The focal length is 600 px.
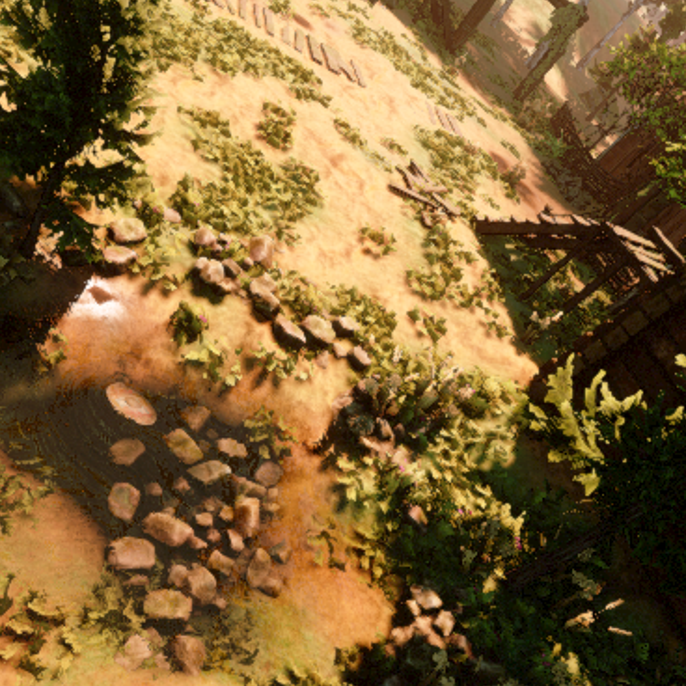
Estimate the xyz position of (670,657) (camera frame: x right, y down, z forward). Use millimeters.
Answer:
(4640, 4539, 8640)

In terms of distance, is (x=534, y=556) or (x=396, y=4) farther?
(x=396, y=4)

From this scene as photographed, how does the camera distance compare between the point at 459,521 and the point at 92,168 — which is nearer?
the point at 92,168

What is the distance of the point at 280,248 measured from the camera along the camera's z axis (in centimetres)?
1065

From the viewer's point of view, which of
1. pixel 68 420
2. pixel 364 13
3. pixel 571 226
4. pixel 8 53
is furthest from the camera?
pixel 364 13

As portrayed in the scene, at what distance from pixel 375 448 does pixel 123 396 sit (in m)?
3.85

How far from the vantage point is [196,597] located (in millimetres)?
6563

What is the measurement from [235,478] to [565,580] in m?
5.14

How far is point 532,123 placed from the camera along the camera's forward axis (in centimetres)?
2556

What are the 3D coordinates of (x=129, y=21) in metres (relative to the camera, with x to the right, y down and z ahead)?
(-2.04, -2.98, 5.81)

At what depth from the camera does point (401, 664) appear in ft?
22.8

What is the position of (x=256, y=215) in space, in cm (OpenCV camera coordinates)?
(-160, -221, 1086)

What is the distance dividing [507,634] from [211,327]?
238 inches

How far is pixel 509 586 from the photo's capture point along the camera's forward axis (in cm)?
844

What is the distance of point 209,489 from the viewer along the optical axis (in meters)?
7.68

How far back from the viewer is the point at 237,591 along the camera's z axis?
6.98 m

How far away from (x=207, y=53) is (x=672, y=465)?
11.7 meters

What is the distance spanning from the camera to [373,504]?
8.72 meters

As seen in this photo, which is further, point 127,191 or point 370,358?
point 370,358

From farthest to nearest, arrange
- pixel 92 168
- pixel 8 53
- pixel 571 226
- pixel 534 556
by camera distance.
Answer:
pixel 571 226, pixel 8 53, pixel 534 556, pixel 92 168

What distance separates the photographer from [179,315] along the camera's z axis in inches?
342

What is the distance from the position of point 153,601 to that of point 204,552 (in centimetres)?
103

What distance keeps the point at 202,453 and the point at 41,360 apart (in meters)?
2.43
